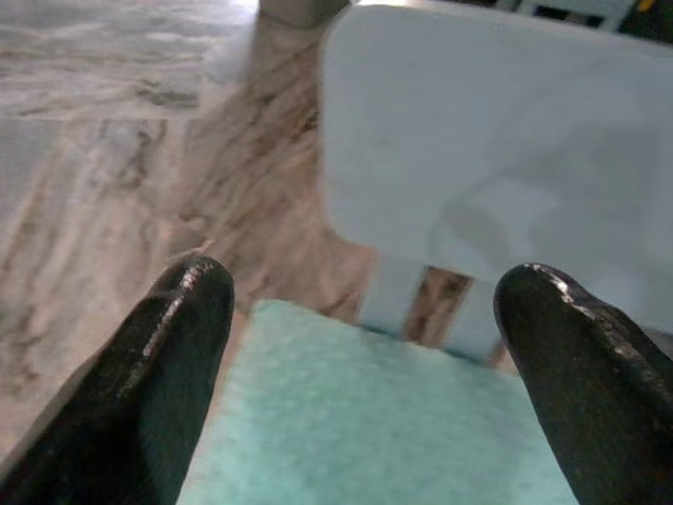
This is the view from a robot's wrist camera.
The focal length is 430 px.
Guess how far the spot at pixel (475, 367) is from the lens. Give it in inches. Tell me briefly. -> 15.0 inches, roughly.
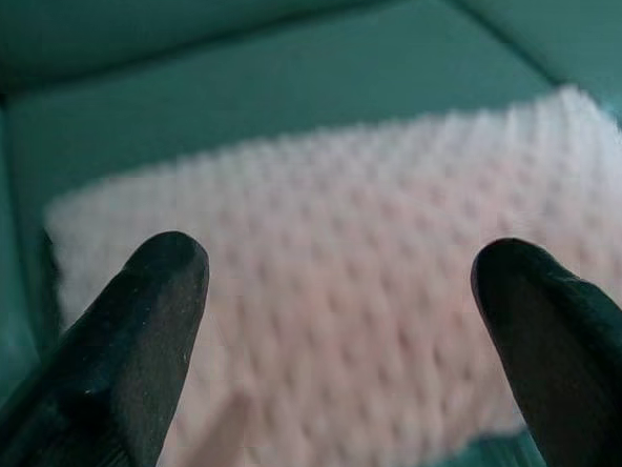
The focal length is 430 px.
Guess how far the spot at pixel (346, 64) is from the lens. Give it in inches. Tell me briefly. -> 17.9 inches, roughly.
